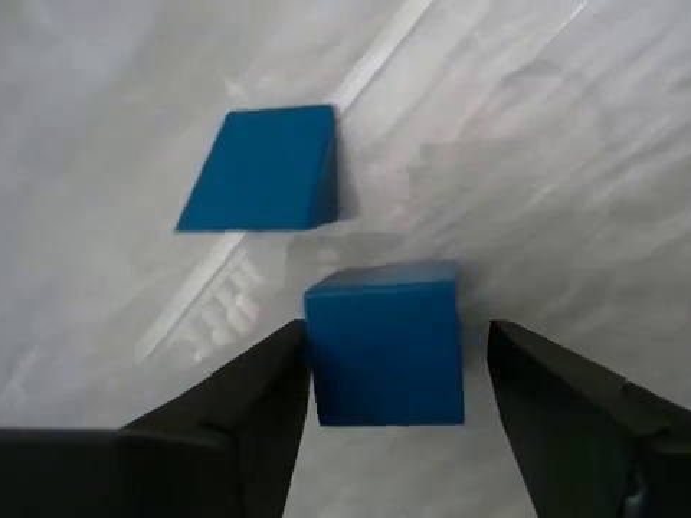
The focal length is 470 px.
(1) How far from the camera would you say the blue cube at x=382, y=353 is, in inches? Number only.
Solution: 3.5
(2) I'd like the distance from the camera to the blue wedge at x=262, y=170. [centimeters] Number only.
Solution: 10.2
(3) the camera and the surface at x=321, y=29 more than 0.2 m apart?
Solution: no
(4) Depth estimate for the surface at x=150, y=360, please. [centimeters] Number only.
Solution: 14.0
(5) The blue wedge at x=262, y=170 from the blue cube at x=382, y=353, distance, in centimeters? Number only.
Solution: 4.7
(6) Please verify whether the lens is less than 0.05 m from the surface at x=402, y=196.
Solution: no
